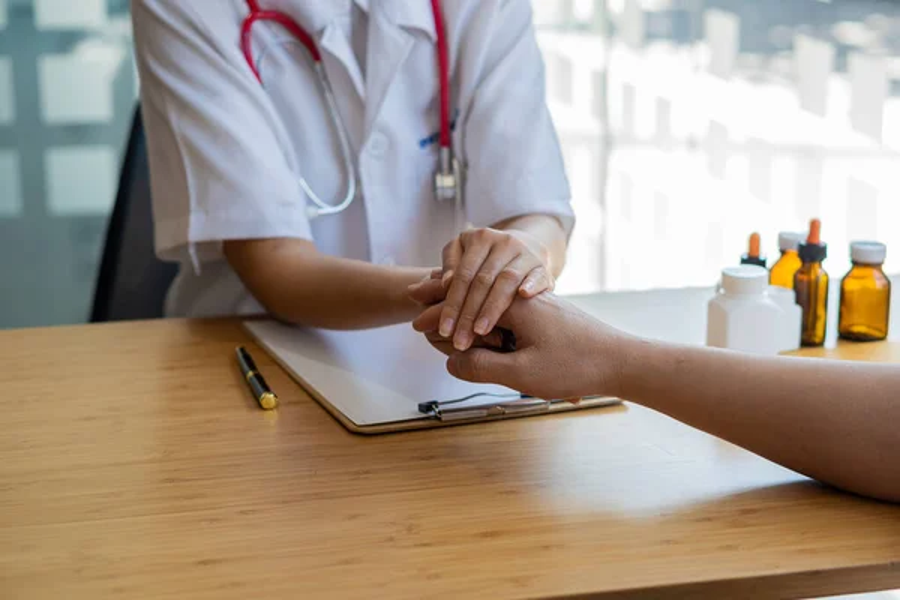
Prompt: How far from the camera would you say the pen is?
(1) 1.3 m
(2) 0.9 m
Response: (1)

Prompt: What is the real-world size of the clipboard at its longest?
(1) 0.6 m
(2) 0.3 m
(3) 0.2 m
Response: (2)

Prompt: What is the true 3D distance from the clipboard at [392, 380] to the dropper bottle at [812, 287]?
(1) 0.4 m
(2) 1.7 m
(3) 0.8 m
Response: (1)

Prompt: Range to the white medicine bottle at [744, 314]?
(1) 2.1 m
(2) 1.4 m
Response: (2)

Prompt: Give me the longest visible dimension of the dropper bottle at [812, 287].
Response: 0.1 m

